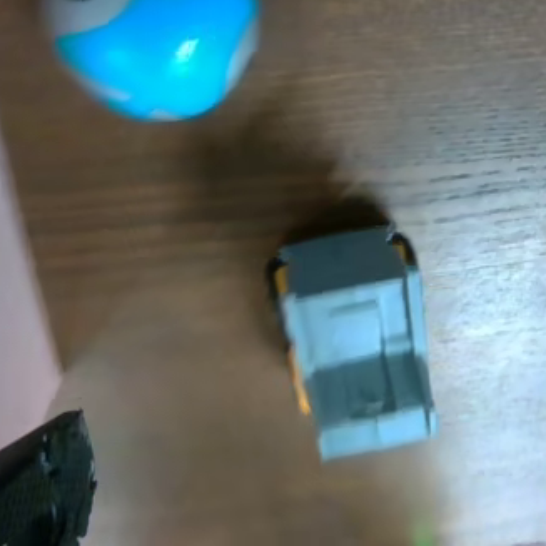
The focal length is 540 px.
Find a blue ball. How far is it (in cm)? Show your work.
Position in the image: (149, 4)
Opposite edges: (50, 32), (256, 32)
Apparent size = 256 - 50 = 206 px
Physical size ≈ 5.6 cm
Depth = focal length · physical size / apparent size = 540 · 5.6 / 206 = 14.7 cm
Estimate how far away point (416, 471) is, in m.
0.331
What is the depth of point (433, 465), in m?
0.329
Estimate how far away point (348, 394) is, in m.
0.194
